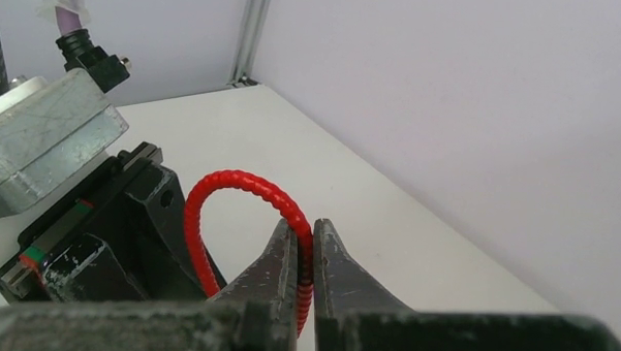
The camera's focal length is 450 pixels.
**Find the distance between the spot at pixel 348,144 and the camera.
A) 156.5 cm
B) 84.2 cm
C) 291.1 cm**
B

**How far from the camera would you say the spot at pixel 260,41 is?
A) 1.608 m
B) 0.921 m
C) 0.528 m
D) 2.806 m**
B

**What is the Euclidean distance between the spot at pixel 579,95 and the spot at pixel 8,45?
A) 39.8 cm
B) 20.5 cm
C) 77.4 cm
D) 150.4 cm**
C

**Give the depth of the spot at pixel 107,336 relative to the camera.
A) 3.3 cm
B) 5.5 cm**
A

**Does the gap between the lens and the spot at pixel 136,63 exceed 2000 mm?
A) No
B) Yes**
A

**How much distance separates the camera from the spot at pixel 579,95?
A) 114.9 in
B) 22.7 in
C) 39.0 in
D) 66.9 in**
B

